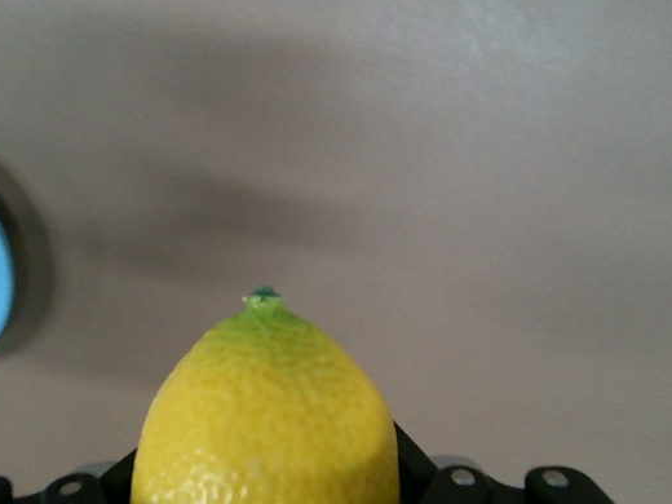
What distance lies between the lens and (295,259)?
0.350 m

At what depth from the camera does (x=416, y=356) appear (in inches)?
14.86

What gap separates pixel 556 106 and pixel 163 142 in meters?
0.249

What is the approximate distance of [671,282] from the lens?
1.144 ft

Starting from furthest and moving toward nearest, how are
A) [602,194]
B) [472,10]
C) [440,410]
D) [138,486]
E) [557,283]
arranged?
[440,410] > [557,283] > [602,194] > [472,10] > [138,486]

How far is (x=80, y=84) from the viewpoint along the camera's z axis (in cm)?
30.8

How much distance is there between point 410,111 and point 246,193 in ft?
0.390

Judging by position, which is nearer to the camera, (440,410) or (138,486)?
(138,486)

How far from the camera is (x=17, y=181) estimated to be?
1.094ft

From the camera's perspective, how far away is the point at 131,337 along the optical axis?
379 millimetres

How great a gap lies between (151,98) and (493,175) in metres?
0.224

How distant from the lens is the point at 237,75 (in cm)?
30.4

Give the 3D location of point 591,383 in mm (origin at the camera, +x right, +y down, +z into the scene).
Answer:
(191, 98, 382)

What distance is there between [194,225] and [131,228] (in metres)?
0.046

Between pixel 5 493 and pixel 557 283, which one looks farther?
pixel 557 283

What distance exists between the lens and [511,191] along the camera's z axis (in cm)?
32.8

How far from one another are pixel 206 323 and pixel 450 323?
18.0 centimetres

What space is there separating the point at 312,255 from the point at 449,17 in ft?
0.566

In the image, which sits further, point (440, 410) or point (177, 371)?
point (440, 410)

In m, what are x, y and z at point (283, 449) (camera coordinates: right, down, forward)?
(-0.010, 0.036, 0.092)

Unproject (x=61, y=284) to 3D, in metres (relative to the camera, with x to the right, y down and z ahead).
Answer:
(-0.204, 0.025, 0.363)

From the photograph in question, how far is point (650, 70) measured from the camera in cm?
29.7

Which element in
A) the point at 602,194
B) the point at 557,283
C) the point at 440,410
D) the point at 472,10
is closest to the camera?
the point at 472,10
